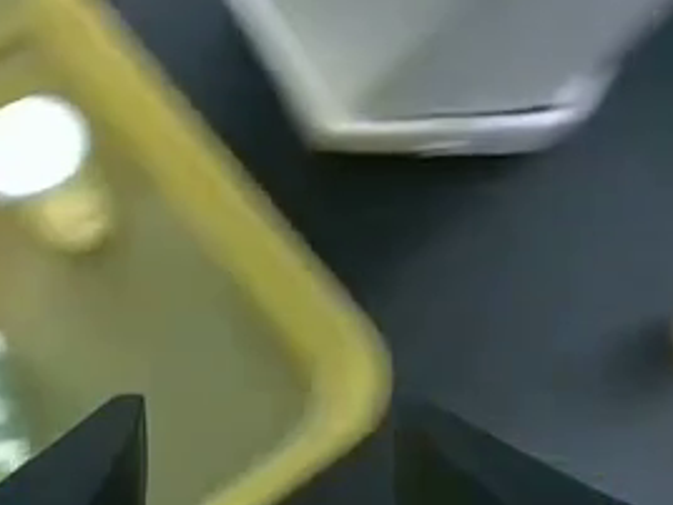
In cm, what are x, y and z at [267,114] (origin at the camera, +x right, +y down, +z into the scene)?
(-2.7, -5.1, 30.6)

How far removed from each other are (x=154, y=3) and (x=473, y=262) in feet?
0.514

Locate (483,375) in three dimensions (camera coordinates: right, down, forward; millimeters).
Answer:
(48, 42, 284)

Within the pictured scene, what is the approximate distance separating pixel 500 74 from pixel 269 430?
133 mm

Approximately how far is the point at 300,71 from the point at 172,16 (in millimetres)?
71

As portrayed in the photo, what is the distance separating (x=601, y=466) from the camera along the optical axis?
278 mm

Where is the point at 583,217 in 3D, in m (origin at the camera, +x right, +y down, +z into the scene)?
(0.084, -0.012, 0.302)

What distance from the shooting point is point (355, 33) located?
0.766 ft

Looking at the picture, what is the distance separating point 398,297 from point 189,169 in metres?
0.089

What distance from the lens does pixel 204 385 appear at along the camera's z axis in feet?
0.901

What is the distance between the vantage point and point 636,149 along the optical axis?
1.018 ft

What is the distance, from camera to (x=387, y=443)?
276 millimetres

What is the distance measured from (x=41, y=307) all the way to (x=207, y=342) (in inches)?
2.40

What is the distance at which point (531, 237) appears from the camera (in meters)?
0.299

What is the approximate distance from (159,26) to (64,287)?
0.360ft

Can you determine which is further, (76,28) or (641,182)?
(641,182)

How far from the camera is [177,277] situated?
0.929 ft

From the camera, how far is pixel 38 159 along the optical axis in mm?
219

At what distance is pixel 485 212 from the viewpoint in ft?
0.988
